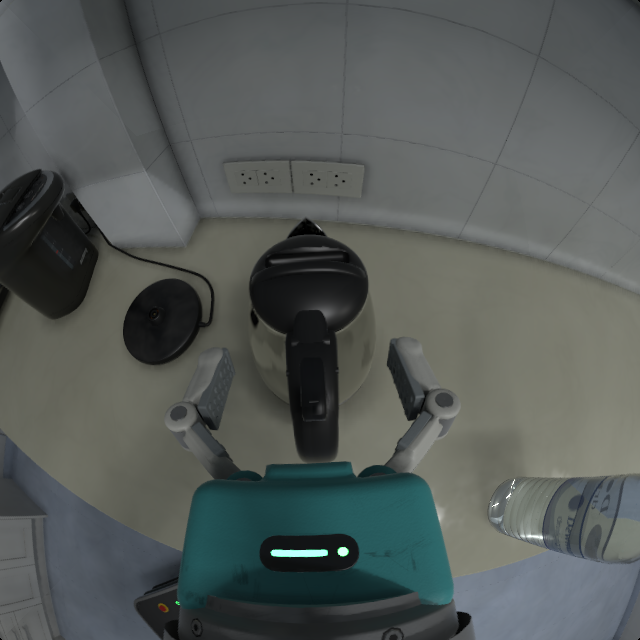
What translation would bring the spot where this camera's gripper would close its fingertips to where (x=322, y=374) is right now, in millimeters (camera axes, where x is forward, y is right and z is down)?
(47, 6, 18)

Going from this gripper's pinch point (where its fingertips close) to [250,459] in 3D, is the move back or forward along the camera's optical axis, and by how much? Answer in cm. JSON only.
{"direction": "forward", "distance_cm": 20.4}

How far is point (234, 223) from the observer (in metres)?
0.510

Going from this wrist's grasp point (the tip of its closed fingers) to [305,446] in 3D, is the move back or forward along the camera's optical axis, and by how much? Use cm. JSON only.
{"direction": "forward", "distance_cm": 4.8}

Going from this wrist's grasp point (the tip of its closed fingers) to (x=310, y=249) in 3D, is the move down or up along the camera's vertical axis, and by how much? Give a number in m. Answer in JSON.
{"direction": "up", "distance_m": 0.071}

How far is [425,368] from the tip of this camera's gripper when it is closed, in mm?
50

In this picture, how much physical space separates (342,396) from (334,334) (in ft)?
0.453

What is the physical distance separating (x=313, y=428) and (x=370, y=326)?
10.9cm

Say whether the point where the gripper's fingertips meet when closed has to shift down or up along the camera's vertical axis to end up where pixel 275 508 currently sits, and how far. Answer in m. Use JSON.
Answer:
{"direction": "down", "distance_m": 0.024}

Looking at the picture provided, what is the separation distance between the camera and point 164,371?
0.376 m

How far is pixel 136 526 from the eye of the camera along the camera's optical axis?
10.31 inches

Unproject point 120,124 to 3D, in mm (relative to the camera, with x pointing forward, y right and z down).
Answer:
(234, -276, -271)

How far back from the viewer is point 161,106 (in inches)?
11.14

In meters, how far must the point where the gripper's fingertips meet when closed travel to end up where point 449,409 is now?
0.063

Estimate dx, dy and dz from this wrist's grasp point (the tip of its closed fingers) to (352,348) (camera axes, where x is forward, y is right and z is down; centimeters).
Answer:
(10.5, 3.2, 0.8)

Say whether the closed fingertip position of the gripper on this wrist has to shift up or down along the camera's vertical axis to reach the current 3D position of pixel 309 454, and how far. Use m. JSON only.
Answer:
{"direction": "down", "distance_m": 0.077}

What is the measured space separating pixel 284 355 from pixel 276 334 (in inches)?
0.92

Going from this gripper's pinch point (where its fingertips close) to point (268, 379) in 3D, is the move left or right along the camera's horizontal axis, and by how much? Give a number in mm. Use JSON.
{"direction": "left", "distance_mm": 50}

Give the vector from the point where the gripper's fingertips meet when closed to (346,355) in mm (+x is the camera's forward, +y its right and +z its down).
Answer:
(106, 27, 14)

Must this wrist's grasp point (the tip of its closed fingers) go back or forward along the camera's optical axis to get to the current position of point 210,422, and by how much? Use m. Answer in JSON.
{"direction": "back", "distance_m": 0.028}
